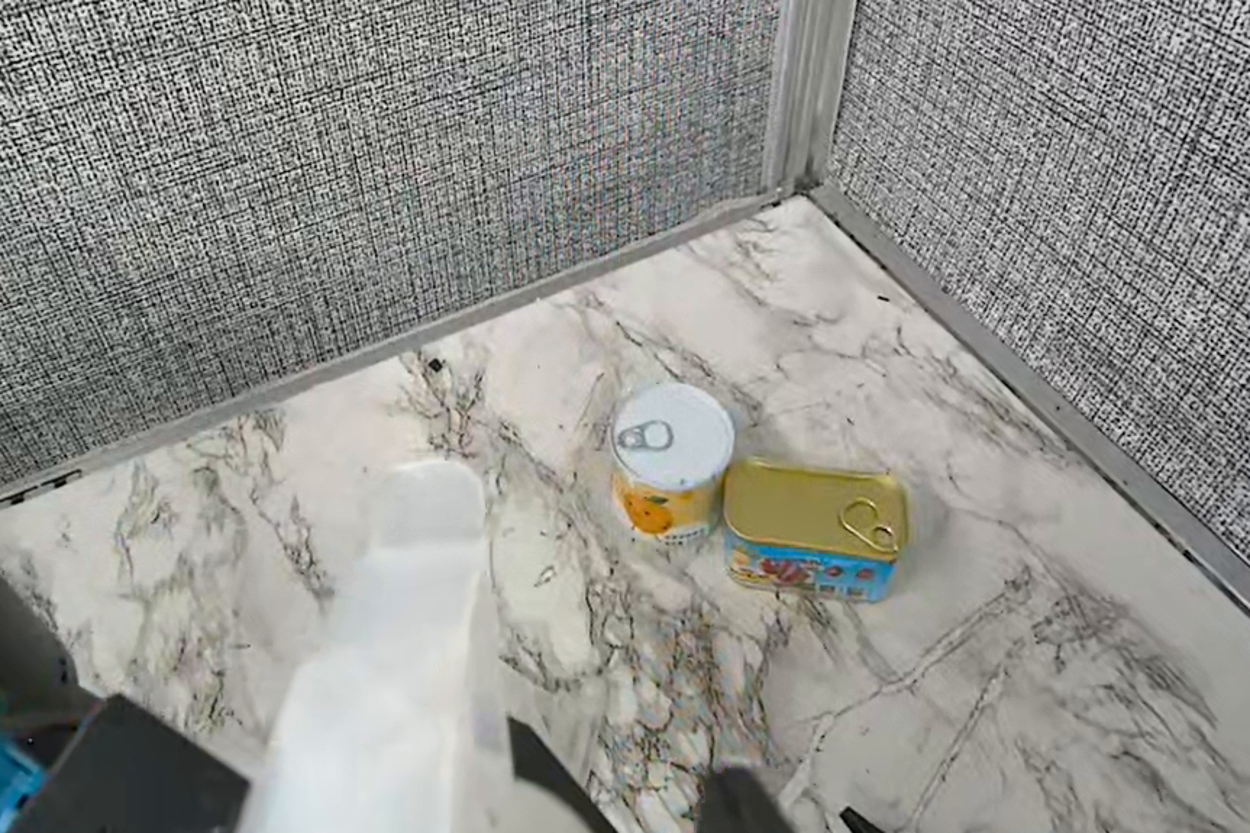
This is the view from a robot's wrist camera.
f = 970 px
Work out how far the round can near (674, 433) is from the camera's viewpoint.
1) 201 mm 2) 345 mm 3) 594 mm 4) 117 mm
3)
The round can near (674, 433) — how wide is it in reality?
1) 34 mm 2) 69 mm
2)
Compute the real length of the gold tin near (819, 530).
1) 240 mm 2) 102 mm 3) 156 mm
2)
